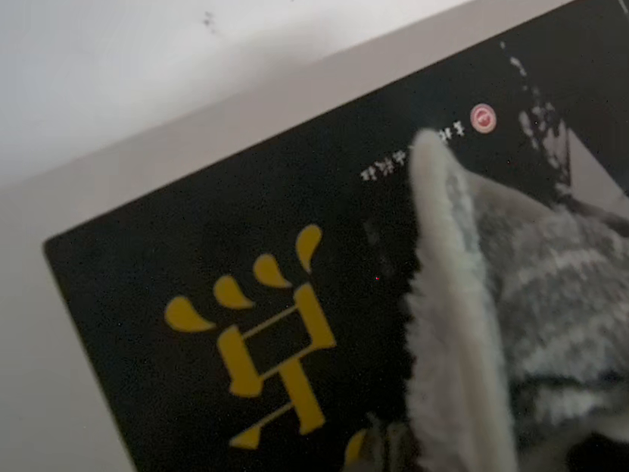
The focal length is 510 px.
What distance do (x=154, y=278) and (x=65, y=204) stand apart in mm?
27

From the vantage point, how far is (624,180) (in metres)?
0.12

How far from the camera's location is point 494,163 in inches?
4.24

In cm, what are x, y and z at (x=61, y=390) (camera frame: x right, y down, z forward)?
(-4.8, 2.7, 11.1)

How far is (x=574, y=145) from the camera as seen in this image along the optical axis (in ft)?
0.37

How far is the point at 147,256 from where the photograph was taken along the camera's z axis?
10.1 centimetres

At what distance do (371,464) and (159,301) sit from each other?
0.05 m

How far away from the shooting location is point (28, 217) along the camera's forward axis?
111 millimetres

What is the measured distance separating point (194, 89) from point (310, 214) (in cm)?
3.9

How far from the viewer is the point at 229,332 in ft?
0.33

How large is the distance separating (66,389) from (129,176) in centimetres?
4.0

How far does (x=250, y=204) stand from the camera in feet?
0.34

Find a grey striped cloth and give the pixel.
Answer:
(565, 280)

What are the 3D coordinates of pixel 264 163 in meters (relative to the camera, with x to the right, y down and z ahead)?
(-0.009, -0.014, 0.103)

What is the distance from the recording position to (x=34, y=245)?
11.1 centimetres
